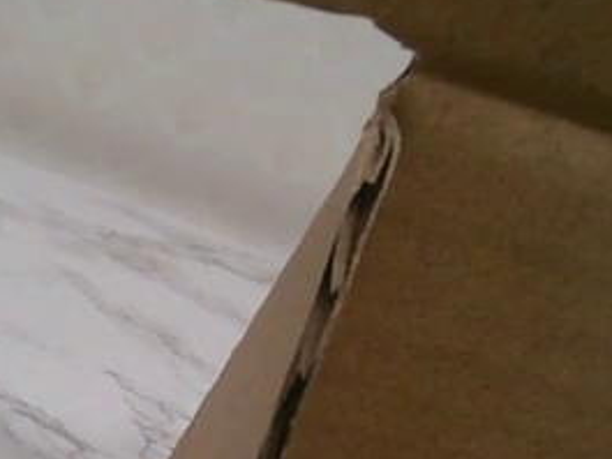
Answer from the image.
Operator: What's the distance from my viewpoint to point (227, 245)?
a) 26cm
b) 37cm
c) 53cm
Robot: c)
Operator: What's the distance from my viewpoint to point (31, 420)?
a) 17cm
b) 32cm
Robot: b)
Operator: What's the distance from my viewpoint to point (292, 217)?
a) 175cm
b) 58cm
c) 34cm
d) 101cm
Robot: b)
Operator: What's the distance from my viewpoint to point (227, 74)?
a) 77cm
b) 154cm
c) 109cm
d) 55cm
Robot: d)
Operator: What's the distance from my viewpoint to point (391, 167)?
a) 2cm
b) 7cm
c) 5cm
d) 3cm
Robot: b)
Operator: What's the distance from my viewpoint to point (232, 91)?
a) 89cm
b) 55cm
c) 34cm
Robot: b)
Operator: Estimate depth: point (63, 72).
a) 239cm
b) 26cm
c) 114cm
d) 54cm
Robot: d)
